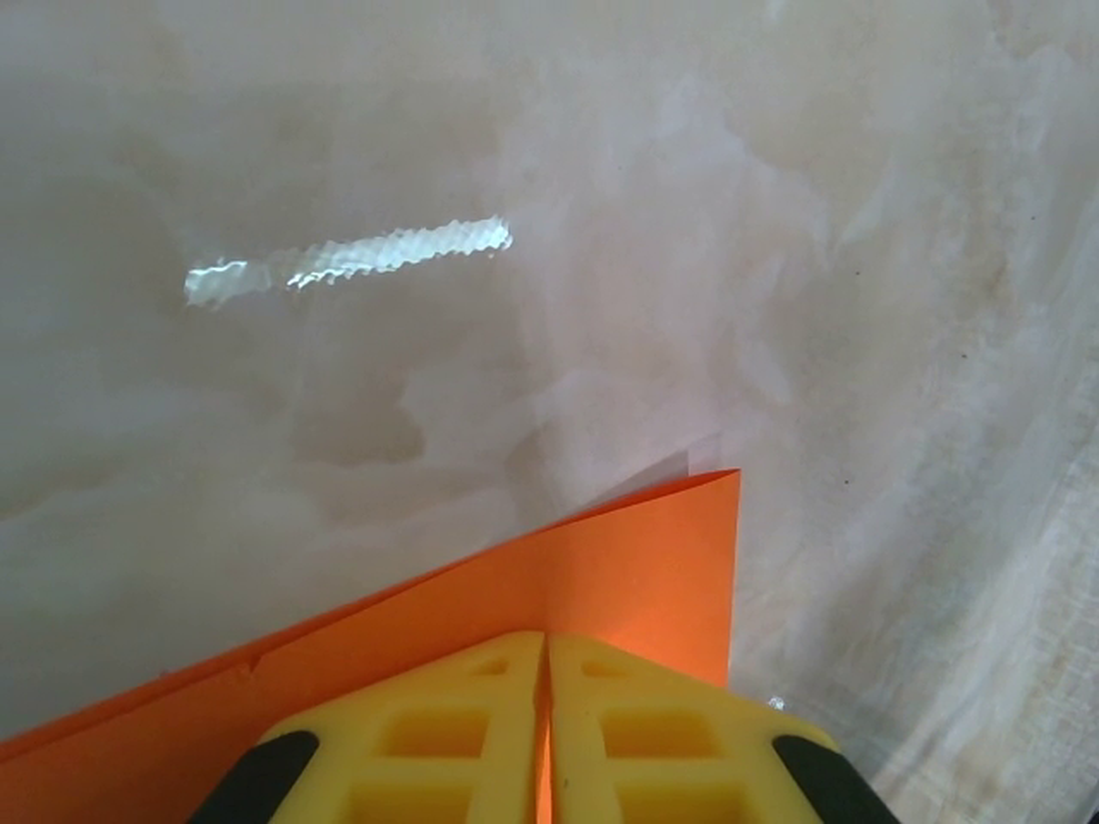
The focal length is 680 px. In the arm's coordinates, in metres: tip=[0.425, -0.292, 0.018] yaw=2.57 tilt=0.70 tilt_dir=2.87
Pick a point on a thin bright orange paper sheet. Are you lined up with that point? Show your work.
Thin bright orange paper sheet: pixel (636, 574)
Where the gripper would land if lowered straight down: (540, 661)
Error right in the picture ~ 0.017 m
Error up in the picture ~ 0.009 m
Picture right, in the arm's axes = (cos(yaw), sin(yaw)) = (cos(2.57), sin(2.57)) = (-0.841, 0.541)
Picture up, in the arm's axes = (-sin(yaw), cos(yaw)) = (-0.541, -0.841)
Move = error right * picture right + error up * picture up = 0.017 * (-0.841, 0.541) + 0.009 * (-0.541, -0.841) = (-0.019, 0.002) m
Goal = tip + move = (0.425, -0.292) + (-0.019, 0.002) = (0.406, -0.290) m
Distance to move = sqrt((-0.019)**2 + 0.002**2) = 0.019 m
Lined up (within 0.02 m)? 0.019 < 0.02, so yes
